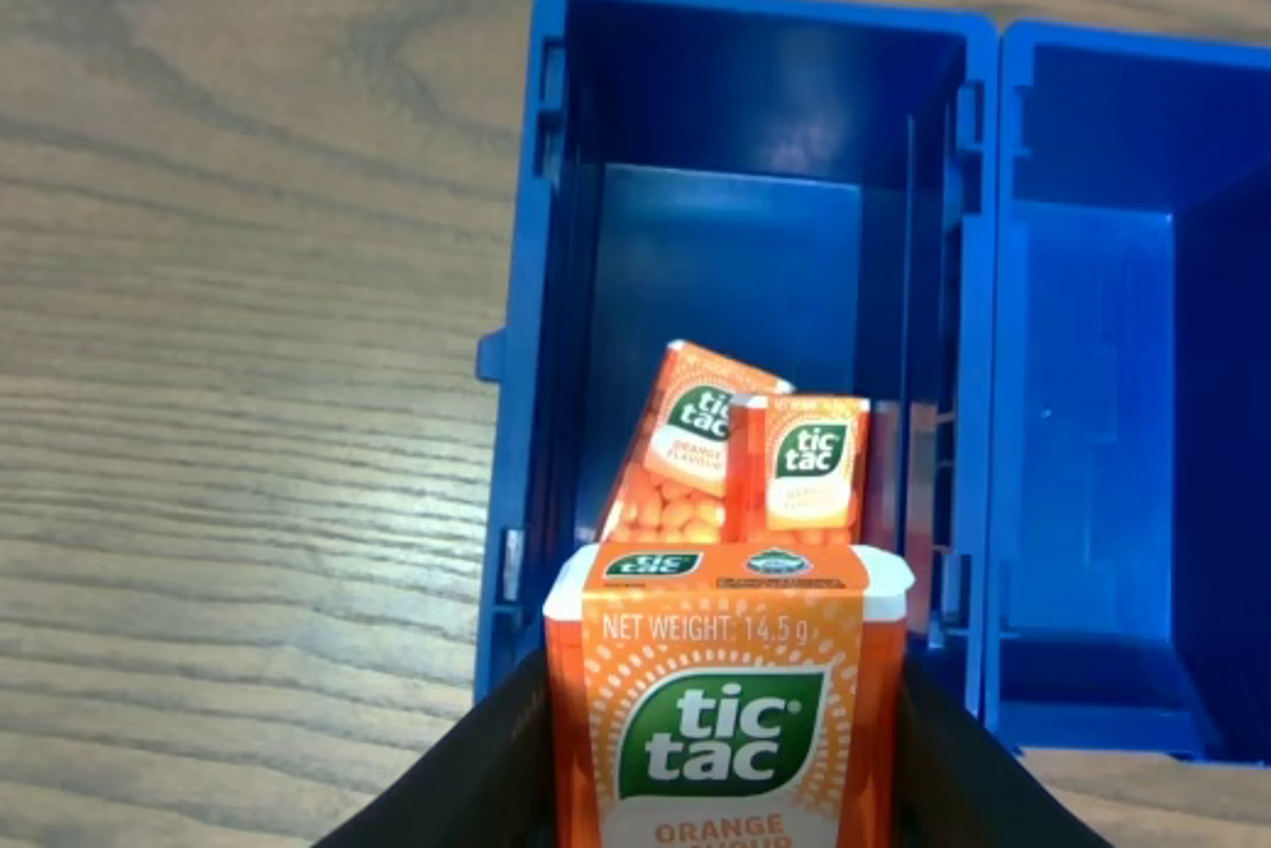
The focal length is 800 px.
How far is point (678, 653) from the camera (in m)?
0.077
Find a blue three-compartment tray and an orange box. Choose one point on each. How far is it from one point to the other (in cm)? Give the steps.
Blue three-compartment tray: pixel (1130, 248), depth ~ 24.5 cm
Orange box: pixel (800, 433), depth ~ 18.6 cm
Gap in the image plane ~ 12.3 cm
Depth gap = 24.5 - 18.6 = 5.9 cm
Distance = sqrt(gap in the image plane**2 + depth gap**2) = sqrt(12.3**2 + 5.9**2) = 13.6 cm
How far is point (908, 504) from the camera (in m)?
0.178
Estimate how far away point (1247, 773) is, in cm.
23.9
